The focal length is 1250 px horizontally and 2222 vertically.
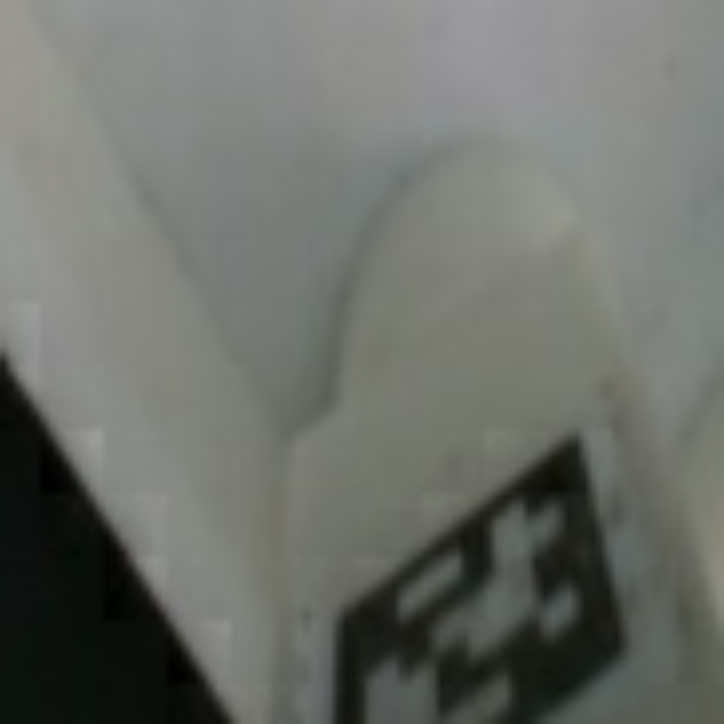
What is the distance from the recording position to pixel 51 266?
11.9 cm

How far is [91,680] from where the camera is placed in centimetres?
16.0

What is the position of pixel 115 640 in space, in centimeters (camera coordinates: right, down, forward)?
(-2.9, 1.9, 15.9)

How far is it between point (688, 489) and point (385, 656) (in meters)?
0.06

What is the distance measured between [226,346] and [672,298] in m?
0.05

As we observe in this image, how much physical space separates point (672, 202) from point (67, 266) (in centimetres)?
6.7

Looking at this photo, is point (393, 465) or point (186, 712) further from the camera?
point (186, 712)

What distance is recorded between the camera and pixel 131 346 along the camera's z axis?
12.5cm

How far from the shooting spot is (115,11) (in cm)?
14.0

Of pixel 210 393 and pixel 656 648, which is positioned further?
pixel 210 393

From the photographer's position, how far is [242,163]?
143 mm

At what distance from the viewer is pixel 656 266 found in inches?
5.71

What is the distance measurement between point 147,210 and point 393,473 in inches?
1.75

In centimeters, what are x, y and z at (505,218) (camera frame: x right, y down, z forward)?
(1.5, -0.9, 13.6)

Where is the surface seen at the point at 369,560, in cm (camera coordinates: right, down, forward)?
(0.1, 0.9, 10.3)

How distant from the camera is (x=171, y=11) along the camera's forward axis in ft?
0.46

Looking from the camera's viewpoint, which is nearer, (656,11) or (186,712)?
(656,11)

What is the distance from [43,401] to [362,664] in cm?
4.0

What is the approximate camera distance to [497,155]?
0.465ft

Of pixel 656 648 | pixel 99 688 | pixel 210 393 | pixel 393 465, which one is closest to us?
pixel 656 648

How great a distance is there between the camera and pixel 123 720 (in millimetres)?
161

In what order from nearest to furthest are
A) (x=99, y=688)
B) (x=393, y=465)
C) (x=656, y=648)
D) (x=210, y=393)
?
(x=656, y=648) < (x=393, y=465) < (x=210, y=393) < (x=99, y=688)
